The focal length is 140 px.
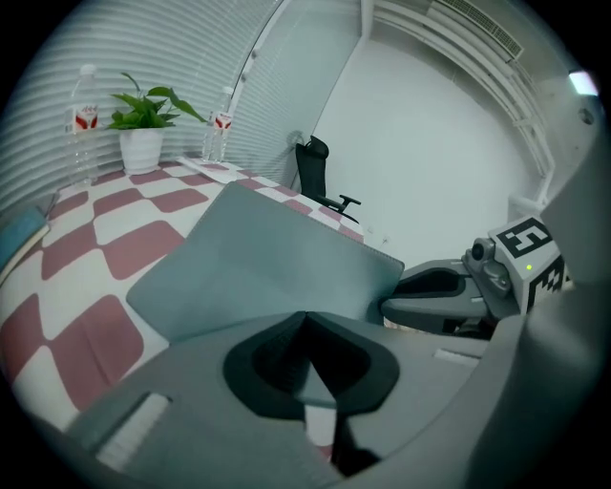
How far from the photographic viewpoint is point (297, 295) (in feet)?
0.424

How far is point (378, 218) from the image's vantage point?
1675 mm

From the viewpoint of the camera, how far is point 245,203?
14.4cm

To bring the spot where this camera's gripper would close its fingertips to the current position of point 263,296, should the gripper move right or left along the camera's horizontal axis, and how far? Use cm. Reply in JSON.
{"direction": "left", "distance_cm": 4.5}

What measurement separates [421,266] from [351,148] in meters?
1.640

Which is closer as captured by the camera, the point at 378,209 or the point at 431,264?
the point at 431,264

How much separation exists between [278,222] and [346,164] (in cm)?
163.4

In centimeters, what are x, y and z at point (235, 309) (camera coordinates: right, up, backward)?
(-6.3, -6.2, -11.8)

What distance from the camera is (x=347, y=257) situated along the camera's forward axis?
15.0 centimetres

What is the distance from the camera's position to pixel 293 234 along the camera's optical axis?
144mm

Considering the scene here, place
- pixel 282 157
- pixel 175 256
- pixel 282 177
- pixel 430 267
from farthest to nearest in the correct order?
1. pixel 282 177
2. pixel 282 157
3. pixel 430 267
4. pixel 175 256

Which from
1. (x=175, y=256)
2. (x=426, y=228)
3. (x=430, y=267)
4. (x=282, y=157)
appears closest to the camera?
(x=175, y=256)

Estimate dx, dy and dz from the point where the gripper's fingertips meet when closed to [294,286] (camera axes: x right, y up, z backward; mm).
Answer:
(-17, 13, -22)

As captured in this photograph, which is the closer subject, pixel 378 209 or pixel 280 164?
pixel 280 164

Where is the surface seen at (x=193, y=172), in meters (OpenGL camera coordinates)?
(-0.265, 0.169, -0.275)

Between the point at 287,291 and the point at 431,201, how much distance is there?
2116 millimetres

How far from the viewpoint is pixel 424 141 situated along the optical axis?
3.680ft

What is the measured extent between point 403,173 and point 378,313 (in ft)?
5.983

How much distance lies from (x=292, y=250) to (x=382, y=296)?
113mm

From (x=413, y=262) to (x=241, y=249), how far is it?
95.66 inches

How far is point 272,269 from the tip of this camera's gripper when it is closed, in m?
0.052

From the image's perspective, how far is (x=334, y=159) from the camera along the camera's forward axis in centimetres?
144.9

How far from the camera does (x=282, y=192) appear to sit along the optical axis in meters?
0.365

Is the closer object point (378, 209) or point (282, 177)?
point (282, 177)

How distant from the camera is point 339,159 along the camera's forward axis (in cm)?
143.9

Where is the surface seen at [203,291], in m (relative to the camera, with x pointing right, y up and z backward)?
(-0.095, -0.047, -0.117)
